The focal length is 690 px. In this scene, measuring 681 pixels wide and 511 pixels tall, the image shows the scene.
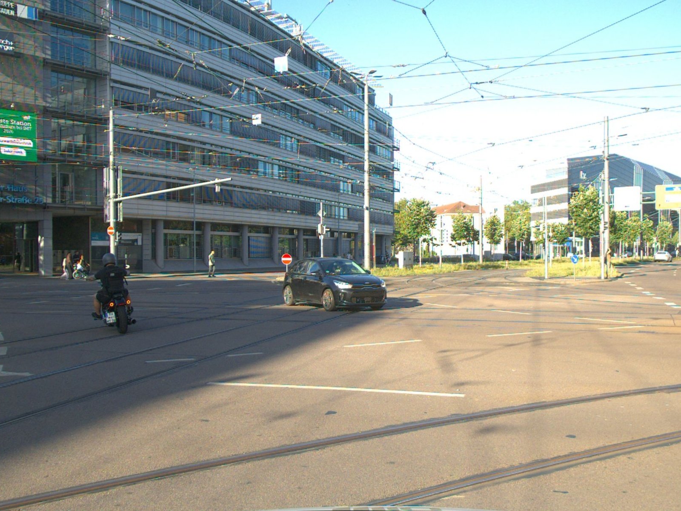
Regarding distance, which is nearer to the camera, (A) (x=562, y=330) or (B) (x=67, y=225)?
(A) (x=562, y=330)

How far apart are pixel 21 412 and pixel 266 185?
63954 millimetres

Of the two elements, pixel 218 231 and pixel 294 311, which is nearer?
pixel 294 311

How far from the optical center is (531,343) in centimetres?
1151

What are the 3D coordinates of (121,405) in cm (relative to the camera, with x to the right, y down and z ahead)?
(-228, 148, 718)

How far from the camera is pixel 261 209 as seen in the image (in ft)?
229

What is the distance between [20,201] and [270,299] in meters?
32.3

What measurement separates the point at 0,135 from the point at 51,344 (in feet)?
130

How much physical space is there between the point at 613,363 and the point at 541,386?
2195mm

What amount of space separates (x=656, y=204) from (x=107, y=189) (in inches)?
1956

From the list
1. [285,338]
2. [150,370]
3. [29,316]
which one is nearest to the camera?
[150,370]

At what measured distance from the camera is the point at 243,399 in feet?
24.1

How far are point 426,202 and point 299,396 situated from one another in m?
53.0

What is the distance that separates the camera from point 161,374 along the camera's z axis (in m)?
9.10

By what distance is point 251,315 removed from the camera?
17543 mm

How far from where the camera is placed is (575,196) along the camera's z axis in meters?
55.0

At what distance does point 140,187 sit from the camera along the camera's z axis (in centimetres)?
5502

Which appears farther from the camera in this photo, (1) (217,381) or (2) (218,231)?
(2) (218,231)

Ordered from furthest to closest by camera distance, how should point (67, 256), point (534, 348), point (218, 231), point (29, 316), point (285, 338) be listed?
point (218, 231) → point (67, 256) → point (29, 316) → point (285, 338) → point (534, 348)

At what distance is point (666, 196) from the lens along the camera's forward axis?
215 feet

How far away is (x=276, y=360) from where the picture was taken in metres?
10.1

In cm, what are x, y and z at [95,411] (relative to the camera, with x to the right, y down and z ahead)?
(-244, 149, 692)

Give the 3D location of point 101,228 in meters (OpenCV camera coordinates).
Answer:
(-18.80, -2.05, 54.47)
